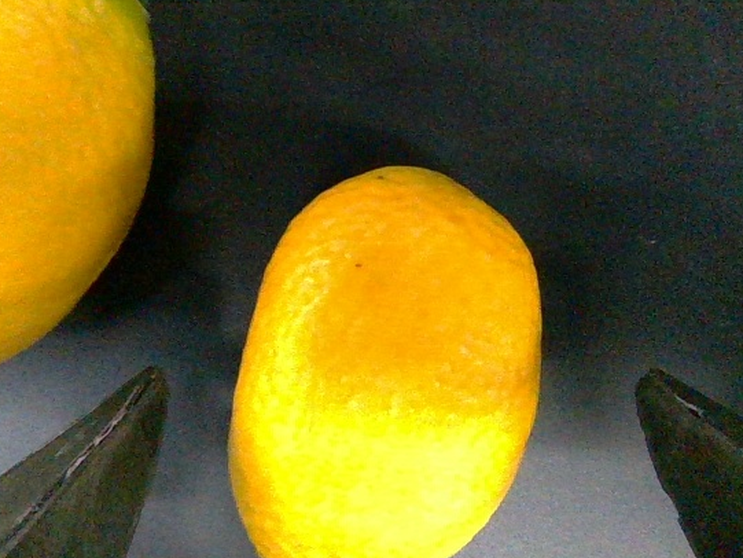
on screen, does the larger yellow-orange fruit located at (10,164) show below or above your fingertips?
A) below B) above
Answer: B
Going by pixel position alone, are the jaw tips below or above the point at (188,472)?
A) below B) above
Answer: B
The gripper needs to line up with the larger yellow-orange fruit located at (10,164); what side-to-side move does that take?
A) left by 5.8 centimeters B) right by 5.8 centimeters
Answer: A
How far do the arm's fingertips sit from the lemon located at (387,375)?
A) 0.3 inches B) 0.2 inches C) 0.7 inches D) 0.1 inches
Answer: C
